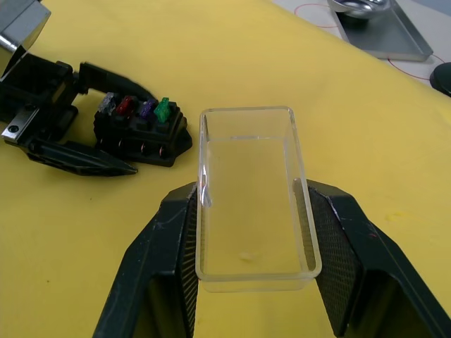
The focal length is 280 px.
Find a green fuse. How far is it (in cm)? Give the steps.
Pixel: (162, 110)
Opposite edges: (157, 119), (168, 102)
Apparent size = sqrt((168 - 157)**2 + (119 - 102)**2) = 20 px
Physical size ~ 1.5 cm
Depth = focal length * physical size / apparent size = 280 * 1.5 / 20 = 21.0 cm
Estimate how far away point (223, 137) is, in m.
0.120
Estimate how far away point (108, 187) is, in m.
0.197
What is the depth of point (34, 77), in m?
0.198
